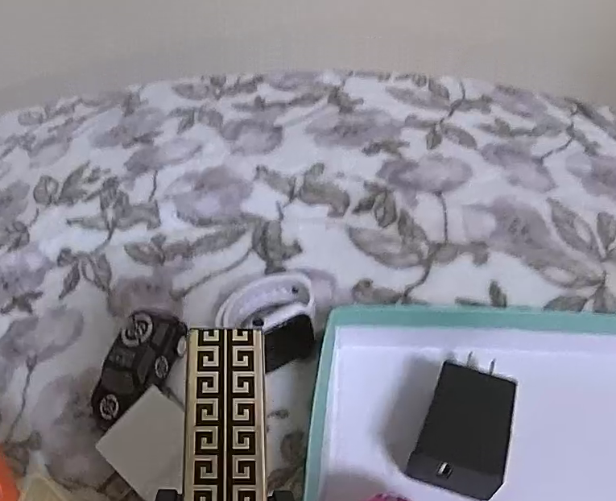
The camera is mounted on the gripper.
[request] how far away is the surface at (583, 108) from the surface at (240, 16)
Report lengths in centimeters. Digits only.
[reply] 34.1
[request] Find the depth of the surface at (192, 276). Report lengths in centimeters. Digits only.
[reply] 30.3
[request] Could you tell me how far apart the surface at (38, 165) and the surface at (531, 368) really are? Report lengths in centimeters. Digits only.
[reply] 44.7
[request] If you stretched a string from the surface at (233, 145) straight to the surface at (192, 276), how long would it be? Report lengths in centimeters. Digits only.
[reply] 14.0
